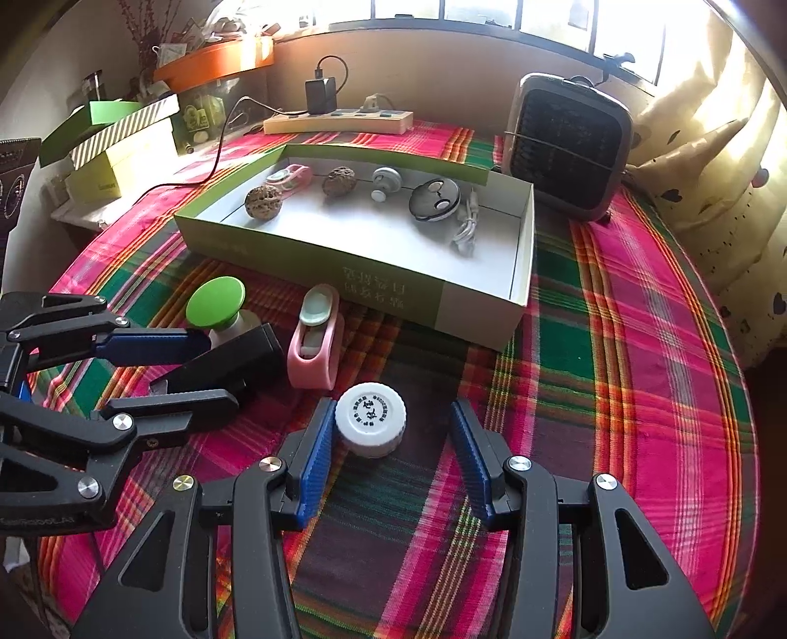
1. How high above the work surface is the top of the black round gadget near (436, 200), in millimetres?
30
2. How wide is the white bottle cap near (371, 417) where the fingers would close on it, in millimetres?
26
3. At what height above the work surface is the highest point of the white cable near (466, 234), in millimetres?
18
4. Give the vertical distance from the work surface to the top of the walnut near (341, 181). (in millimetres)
27
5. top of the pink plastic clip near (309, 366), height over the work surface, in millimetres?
22
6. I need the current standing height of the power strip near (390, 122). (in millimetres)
26
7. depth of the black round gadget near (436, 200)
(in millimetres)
208
